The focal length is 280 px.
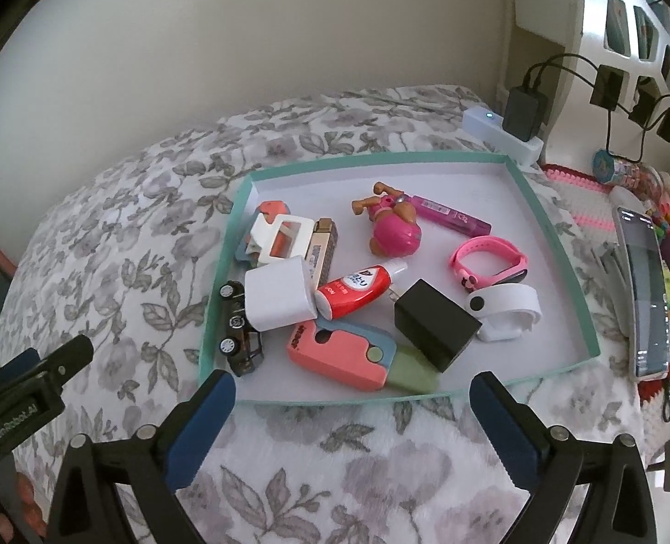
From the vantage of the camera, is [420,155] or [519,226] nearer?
[519,226]

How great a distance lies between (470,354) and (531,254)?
119mm

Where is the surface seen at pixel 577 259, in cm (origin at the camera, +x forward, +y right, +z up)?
(20.6, 24.0, 1.7)

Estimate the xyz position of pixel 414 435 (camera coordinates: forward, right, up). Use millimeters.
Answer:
(160, 51, -107)

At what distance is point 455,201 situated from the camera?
26.2 cm

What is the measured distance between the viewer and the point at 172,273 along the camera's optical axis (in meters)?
0.274

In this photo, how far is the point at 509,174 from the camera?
25.9 centimetres

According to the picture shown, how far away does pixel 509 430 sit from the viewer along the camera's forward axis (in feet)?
0.217

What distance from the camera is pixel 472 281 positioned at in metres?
0.194

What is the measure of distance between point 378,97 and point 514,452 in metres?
0.509

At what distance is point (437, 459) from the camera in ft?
0.482

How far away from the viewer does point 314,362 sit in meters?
0.180

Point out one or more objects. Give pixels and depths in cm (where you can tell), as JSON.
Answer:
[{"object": "black charger", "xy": [523, 110], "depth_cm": 24.4}, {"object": "white power strip", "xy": [497, 133], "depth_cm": 29.6}, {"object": "floral bedspread", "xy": [129, 260], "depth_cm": 30.3}, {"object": "phone", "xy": [647, 292]}]

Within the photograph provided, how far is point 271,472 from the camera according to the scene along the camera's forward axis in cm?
15.7

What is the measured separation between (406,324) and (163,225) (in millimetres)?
326

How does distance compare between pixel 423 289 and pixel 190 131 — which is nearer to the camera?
pixel 423 289

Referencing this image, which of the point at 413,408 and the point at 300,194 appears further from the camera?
the point at 300,194

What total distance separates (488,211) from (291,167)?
0.208m
